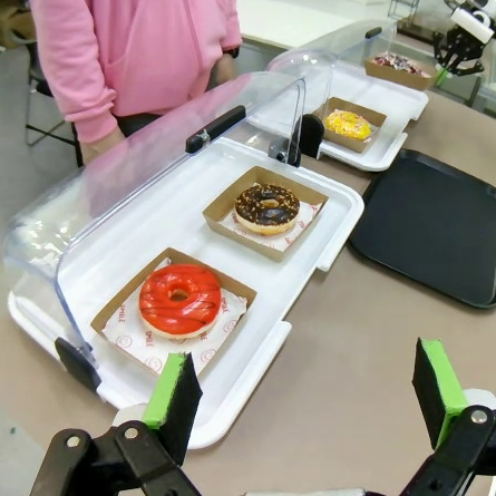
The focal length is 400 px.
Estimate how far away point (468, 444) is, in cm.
8.3
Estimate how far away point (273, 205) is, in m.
0.56
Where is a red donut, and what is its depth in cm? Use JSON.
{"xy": [180, 295], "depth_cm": 43.2}
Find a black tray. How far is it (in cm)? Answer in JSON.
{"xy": [435, 223], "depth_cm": 63.4}
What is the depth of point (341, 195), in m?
0.62
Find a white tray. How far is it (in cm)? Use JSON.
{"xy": [173, 205], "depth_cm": 57.6}
